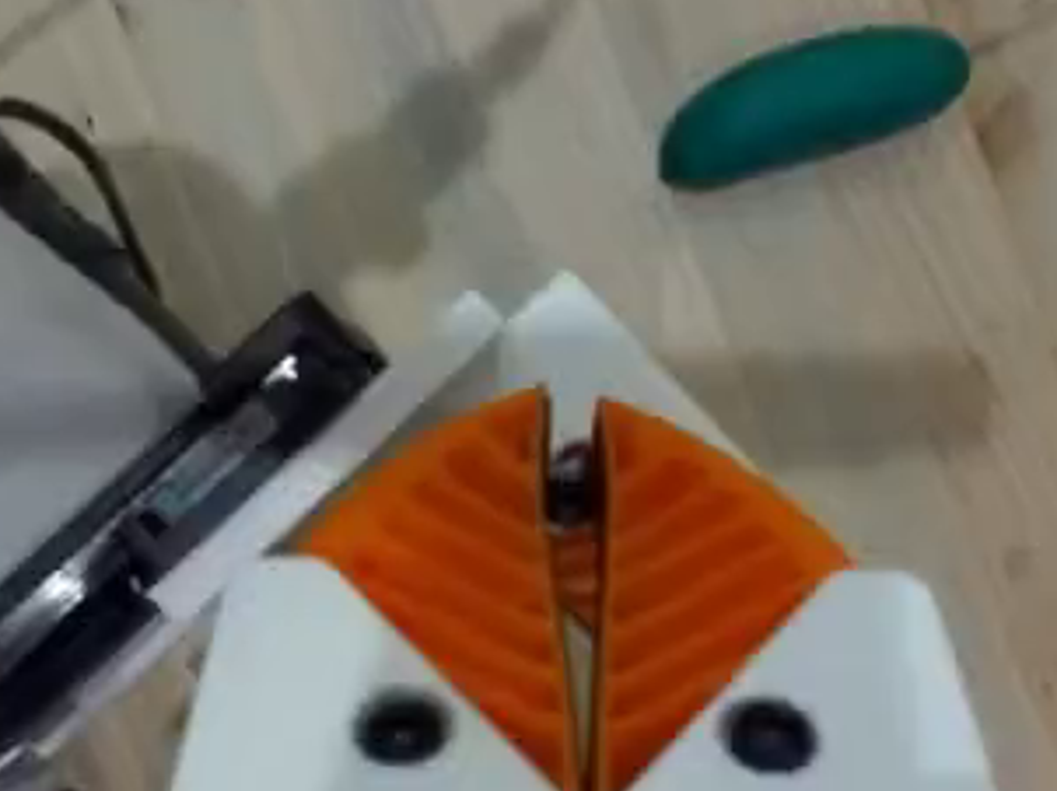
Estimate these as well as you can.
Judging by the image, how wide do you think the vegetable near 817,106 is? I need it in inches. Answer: Roughly 1.3 in.
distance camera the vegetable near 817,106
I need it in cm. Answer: I'd say 35.5 cm.
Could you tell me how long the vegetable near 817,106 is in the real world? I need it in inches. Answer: That's around 3.6 in.
